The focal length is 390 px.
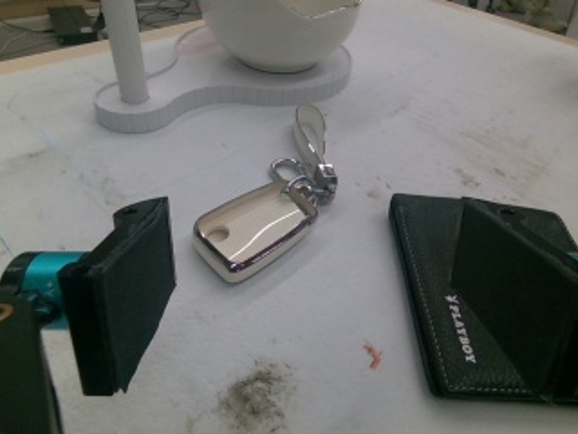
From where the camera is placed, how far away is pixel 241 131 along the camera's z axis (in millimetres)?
299

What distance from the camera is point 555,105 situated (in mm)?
389

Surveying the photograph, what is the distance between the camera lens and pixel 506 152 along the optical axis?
0.316 meters

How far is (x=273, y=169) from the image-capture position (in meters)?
0.264

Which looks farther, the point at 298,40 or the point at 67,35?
the point at 67,35

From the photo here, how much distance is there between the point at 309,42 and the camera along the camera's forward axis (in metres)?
0.307

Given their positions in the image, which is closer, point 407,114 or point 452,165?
point 452,165

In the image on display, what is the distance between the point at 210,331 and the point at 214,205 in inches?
3.34

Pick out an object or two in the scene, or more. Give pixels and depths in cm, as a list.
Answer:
- pale leather strap [311, 134]: 28.4 cm
- black wallet [436, 290]: 19.2 cm
- silver car key fob [255, 232]: 20.7 cm
- cracked-egg-shaped white bowl [284, 31]: 29.6 cm

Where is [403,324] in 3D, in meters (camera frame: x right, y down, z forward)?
(0.055, 0.052, 0.191)

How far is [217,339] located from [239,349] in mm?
11

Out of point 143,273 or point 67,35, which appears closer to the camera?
point 143,273

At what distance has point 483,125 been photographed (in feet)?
1.127

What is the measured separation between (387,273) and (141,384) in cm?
13.1

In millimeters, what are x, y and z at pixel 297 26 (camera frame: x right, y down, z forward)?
(6, -142, 293)

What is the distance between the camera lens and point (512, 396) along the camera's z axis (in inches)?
6.37

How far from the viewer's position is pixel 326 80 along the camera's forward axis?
1.138 feet

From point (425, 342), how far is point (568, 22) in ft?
8.786
